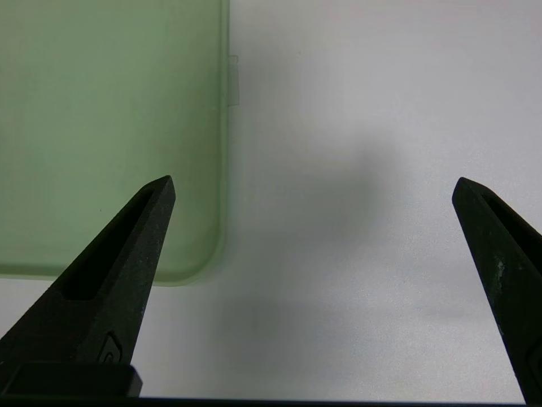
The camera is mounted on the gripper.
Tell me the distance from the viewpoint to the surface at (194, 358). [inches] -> 9.0 in
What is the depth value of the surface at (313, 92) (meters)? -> 0.217 m
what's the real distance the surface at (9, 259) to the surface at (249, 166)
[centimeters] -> 17.8 cm
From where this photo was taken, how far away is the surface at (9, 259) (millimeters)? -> 252 mm
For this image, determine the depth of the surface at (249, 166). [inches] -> 8.8 in
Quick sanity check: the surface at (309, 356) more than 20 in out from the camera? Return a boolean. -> false
